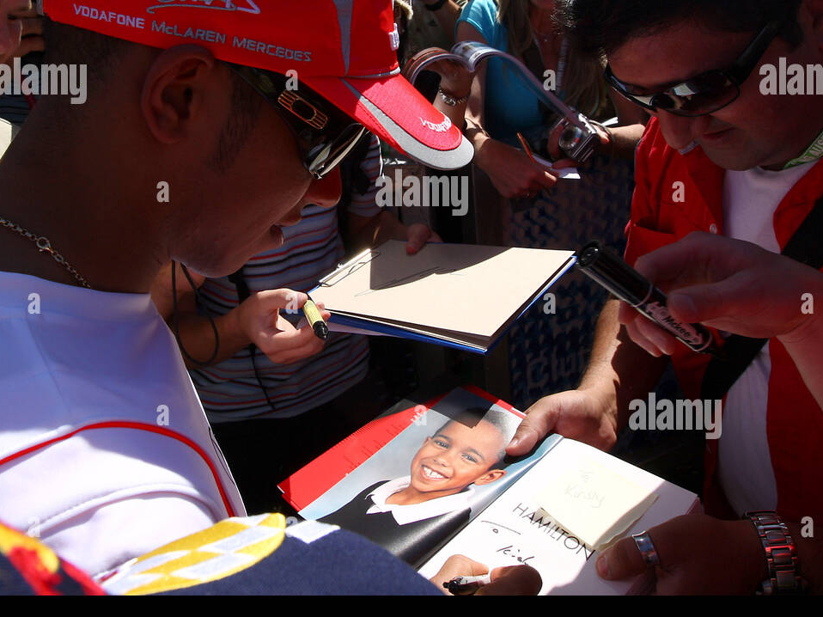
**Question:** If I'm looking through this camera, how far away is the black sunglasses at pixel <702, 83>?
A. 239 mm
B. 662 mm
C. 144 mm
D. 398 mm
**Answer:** B. 662 mm

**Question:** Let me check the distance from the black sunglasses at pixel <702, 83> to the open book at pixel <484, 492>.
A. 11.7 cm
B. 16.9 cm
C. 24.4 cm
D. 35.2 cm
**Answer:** D. 35.2 cm

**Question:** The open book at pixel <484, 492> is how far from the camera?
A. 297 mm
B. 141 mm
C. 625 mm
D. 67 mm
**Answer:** C. 625 mm

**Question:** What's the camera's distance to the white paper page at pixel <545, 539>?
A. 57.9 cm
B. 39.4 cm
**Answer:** A. 57.9 cm

